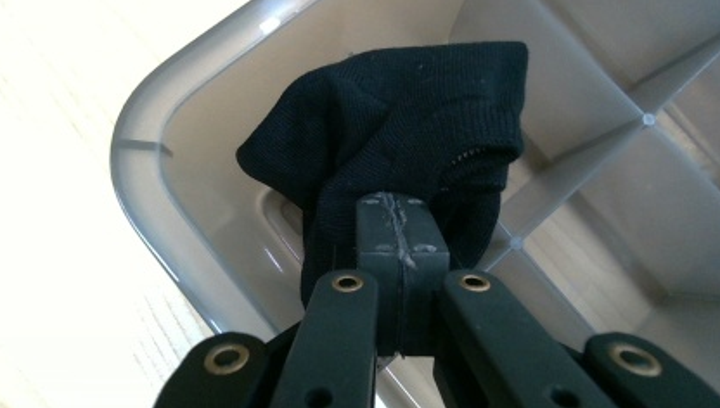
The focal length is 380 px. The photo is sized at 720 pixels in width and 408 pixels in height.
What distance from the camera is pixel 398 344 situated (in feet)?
0.274

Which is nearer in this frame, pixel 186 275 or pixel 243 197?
pixel 186 275

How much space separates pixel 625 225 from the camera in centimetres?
15.9

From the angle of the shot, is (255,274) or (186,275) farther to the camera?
(255,274)

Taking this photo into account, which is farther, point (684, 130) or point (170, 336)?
point (684, 130)

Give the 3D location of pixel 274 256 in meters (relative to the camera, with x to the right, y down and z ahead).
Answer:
(-0.034, 0.021, 0.149)

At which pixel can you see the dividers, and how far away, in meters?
(589,153), 0.136 meters

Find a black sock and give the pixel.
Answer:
[407, 118]

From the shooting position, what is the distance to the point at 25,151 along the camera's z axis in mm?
148

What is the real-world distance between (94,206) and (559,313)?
0.193 m

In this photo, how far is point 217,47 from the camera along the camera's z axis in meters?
0.076

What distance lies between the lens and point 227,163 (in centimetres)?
15.3

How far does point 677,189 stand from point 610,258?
0.040m

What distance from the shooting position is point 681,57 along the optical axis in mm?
157

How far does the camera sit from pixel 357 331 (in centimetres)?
6.1

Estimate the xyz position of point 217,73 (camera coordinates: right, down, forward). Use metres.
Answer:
(-0.029, -0.027, 0.077)

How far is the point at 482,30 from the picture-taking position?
0.150 meters

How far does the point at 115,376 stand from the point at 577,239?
0.193m

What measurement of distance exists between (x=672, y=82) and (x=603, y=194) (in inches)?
1.89
